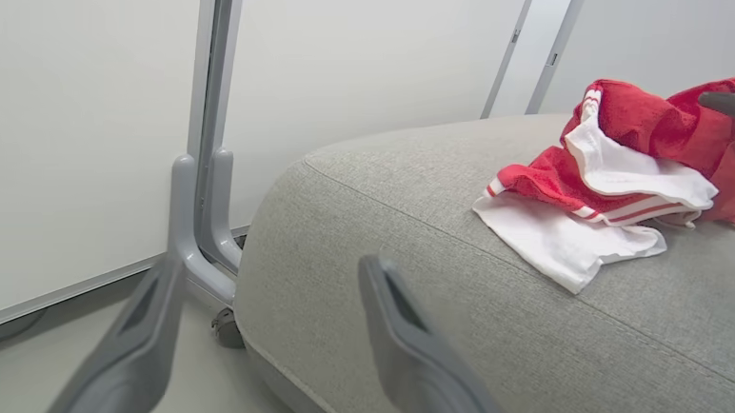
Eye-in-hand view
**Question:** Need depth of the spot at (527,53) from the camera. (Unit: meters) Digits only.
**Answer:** 1.469

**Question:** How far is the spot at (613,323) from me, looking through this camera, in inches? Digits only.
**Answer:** 12.9

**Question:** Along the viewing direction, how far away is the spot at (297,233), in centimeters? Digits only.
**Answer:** 45.2

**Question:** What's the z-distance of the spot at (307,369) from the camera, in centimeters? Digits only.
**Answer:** 46.2

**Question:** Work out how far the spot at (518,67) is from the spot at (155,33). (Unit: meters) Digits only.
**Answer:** 1.197

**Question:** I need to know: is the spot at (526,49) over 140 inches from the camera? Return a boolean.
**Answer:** false

